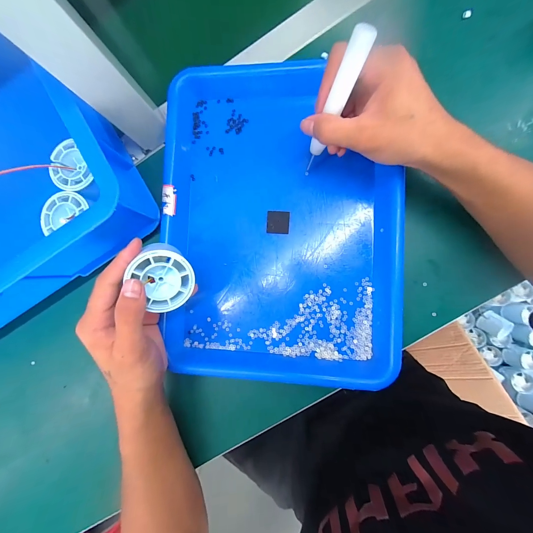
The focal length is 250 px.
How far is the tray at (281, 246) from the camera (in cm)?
27.0
